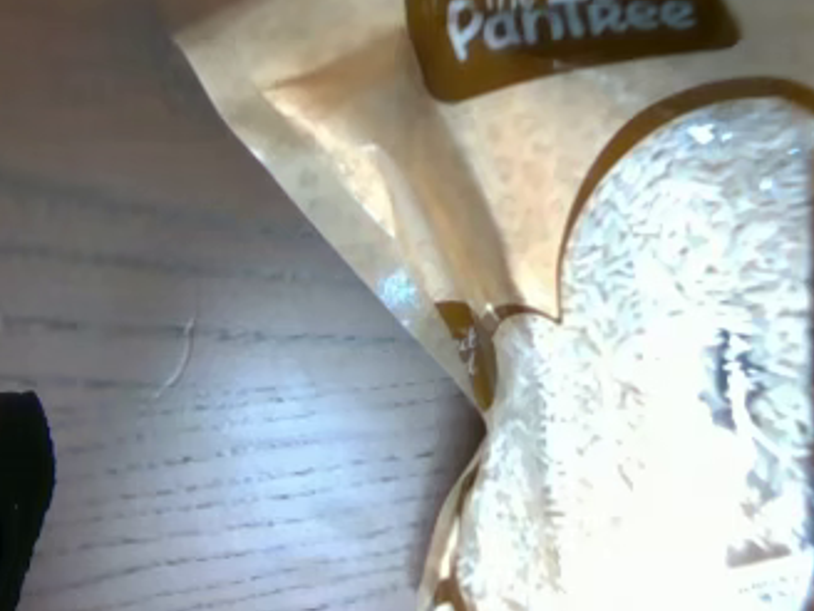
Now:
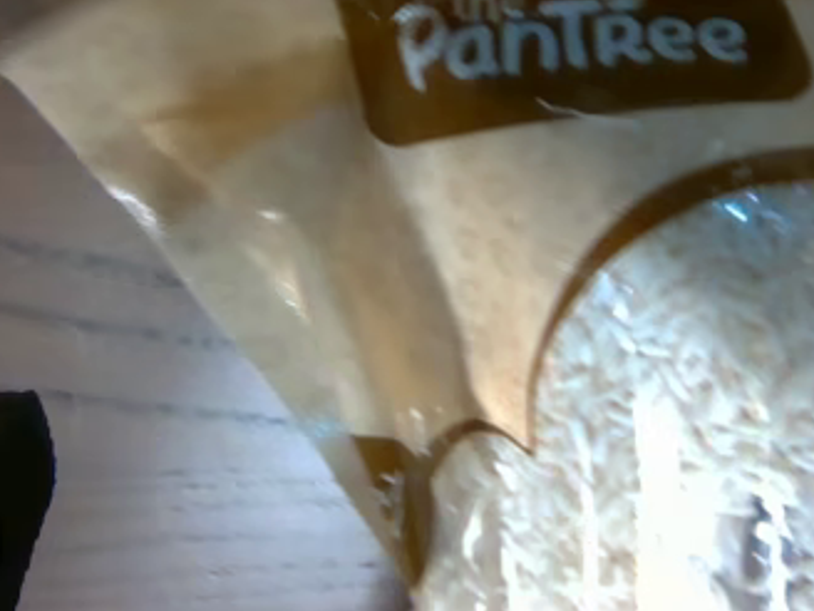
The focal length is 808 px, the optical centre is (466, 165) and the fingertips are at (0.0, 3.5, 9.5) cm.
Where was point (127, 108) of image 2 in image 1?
[256, 79]
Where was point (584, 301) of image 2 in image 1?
[594, 198]
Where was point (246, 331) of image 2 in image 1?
[345, 241]
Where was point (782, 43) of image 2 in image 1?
[718, 13]
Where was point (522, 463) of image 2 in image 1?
[552, 331]
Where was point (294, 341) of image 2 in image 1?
[381, 246]
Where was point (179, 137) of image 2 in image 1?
[292, 100]
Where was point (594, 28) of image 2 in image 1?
[587, 10]
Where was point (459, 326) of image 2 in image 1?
[500, 233]
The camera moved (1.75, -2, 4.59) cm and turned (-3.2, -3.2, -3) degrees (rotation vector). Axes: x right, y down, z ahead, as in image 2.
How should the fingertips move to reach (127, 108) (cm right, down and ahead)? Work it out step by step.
Same point in image 1: (256, 79)
Lens distortion: small
Corrected for the turn = (256, 79) rotated by (3.2, 3.2, 3) degrees = (308, 25)
Parallax in x = 308 - 127 = 181 px
Pixels from centre = 308 - 466 = -158 px
Depth = (focal length * move right - pixels from centre * move ahead) / parallax = (808 * 1.75 - (-158) * 4.59) / 181 = (1414 - (-725.22)) / 181 = 2139.22 / 181 = 11.8 cm
Right of the camera = (x - centre x) * depth / focal length = (127 - 466) * 11.8 / 808 = -5.0 cm
Down from the camera = (y - centre y) * depth / focal length = (108 - 165) * 11.8 / 808 = -0.8 cm
From the fingertips = (right, down, depth) - fingertips = (-5.0, -0.8, 11.8) - (0.0, 3.5, 9.5) = (-5.0, -4.3, 2.3) cm
If I closed now, would that point be between the fingertips? no
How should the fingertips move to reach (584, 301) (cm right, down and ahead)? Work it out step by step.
Same point in image 1: (594, 198)
Lens distortion: small
Corrected for the turn = (594, 198) rotated by (3.2, 3.2, 3) degrees = (640, 161)
Parallax in y = 161 - 301 = -140 px
Pixels from centre = 161 - 165 = -4 px
Depth = (focal length * move down - pixels from centre * move ahead) / parallax = (808 * (-2) - (-4) * 4.59) / (-140) = (-1616 - (-18.36)) / (-140) = -1597.64 / (-140) = 11.4 cm
Right of the camera = (x - centre x) * depth / focal length = (584 - 466) * 11.4 / 808 = 1.7 cm
Down from the camera = (y - centre y) * depth / focal length = (301 - 165) * 11.4 / 808 = 1.9 cm
From the fingertips = (right, down, depth) - fingertips = (1.7, 1.9, 11.4) - (0.0, 3.5, 9.5) = (1.7, -1.6, 1.9) cm
If I closed now, would that point be between the fingertips? no
